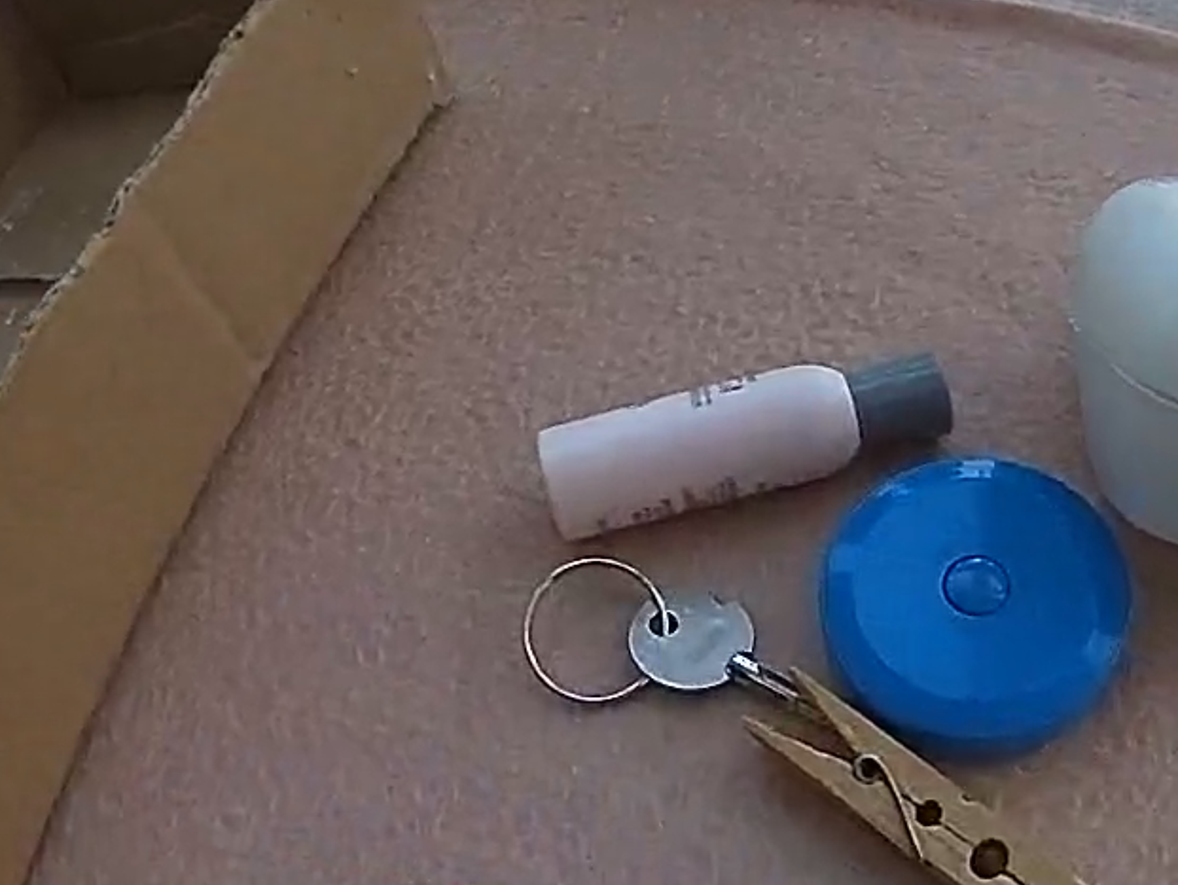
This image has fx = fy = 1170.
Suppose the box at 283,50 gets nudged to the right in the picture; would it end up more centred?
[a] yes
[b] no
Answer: a
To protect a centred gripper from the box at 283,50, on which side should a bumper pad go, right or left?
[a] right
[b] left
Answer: b
